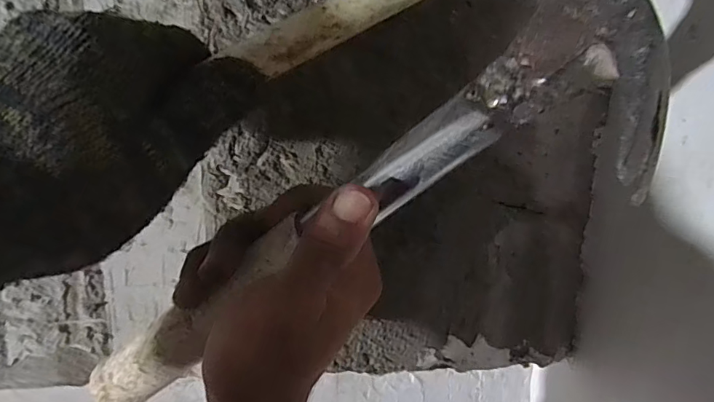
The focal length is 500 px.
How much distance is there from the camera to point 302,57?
0.23 meters

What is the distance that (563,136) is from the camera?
31.5cm

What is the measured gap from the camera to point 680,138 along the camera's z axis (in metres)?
0.25

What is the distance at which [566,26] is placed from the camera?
0.18 metres

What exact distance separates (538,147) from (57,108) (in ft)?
0.85

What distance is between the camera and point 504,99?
192 mm

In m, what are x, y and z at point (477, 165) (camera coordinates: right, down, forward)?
(0.079, -0.023, 0.315)

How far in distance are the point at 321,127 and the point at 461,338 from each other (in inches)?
6.80

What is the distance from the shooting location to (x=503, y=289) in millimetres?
339

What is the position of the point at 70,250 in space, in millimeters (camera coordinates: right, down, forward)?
(-102, 18, 192)

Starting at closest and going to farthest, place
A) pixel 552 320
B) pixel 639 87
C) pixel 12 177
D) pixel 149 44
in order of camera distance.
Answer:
1. pixel 639 87
2. pixel 12 177
3. pixel 149 44
4. pixel 552 320

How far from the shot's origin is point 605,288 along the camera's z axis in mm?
321

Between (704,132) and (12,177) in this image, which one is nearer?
(12,177)

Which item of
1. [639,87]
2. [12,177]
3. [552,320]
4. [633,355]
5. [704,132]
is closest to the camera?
[639,87]

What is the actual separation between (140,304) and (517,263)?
0.801 feet

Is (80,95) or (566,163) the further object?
(566,163)

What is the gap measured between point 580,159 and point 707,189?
9.6cm

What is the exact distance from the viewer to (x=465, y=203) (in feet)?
1.05

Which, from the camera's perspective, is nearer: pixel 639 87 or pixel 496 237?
pixel 639 87

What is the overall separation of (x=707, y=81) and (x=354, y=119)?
0.19 metres

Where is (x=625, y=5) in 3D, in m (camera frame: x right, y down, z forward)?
(0.095, -0.069, 0.167)

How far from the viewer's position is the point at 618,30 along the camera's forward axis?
0.16 m

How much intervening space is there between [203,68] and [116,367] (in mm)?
170
